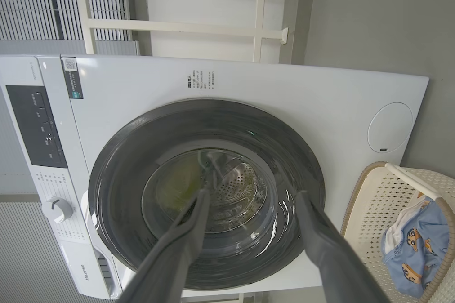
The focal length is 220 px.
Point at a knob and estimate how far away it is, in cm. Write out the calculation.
Position in the image: (56, 209)
Edge pixels: (50, 198), (63, 220)
Span in pixels = √((63 − 50)² + (220 − 198)²) = 26 px
Actual span ≈ 5.0 cm
Depth = focal length × actual span ÷ span in pixels = 220 × 5.0 ÷ 26 = 42.3 cm
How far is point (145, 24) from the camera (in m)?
1.00
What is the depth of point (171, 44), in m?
1.06
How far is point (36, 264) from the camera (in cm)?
132.0
